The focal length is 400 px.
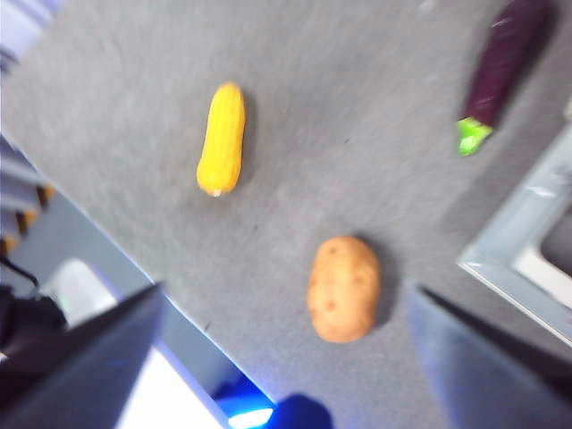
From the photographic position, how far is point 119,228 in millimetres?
504

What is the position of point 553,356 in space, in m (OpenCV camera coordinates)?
(0.056, 0.031, 0.086)

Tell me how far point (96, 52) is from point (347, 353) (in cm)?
56.0

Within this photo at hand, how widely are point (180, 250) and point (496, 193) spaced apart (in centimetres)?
33.4

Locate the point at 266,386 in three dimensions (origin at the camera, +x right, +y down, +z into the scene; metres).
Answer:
(-0.025, 0.168, 0.391)

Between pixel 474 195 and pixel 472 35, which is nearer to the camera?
pixel 474 195

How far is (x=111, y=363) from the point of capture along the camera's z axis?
91mm

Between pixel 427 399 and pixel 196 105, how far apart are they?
41.8 centimetres

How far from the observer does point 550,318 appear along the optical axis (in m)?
0.327

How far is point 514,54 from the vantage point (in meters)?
0.364

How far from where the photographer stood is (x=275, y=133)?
0.464 m

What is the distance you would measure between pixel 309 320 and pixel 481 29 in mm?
341

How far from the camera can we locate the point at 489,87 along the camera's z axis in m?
0.366

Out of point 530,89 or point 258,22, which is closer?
point 530,89

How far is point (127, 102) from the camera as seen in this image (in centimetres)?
56.0

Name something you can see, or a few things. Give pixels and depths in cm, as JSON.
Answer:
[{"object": "potato", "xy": [344, 287], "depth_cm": 33.8}]

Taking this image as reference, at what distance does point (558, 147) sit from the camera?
0.358 metres

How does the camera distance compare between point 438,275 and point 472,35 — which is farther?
point 472,35
